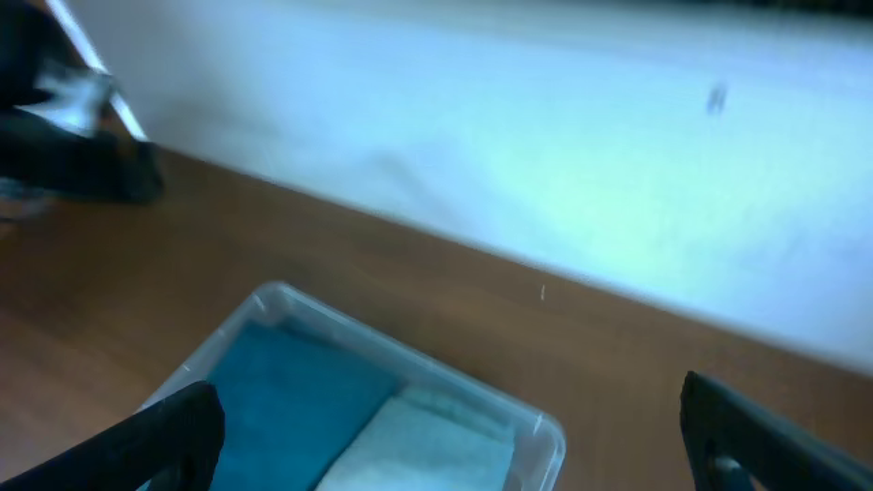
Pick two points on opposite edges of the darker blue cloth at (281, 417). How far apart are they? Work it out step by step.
Physical size ≈ 16.5 cm
Edges: (214, 369), (336, 456)
Size in the image = sqrt((336 - 214)^2 + (456 - 369)^2) = 150 px
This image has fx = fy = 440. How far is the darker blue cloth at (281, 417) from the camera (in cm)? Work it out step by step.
Distance = focal length * physical size / size in the image = 440 * 16.5 / 150 = 48.4 cm
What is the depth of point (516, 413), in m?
0.455
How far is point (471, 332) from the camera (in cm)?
66.1
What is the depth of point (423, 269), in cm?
74.5
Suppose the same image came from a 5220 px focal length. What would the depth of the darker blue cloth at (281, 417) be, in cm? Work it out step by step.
Distance = focal length * physical size / size in the image = 5220 * 16.5 / 150 = 574.2 cm
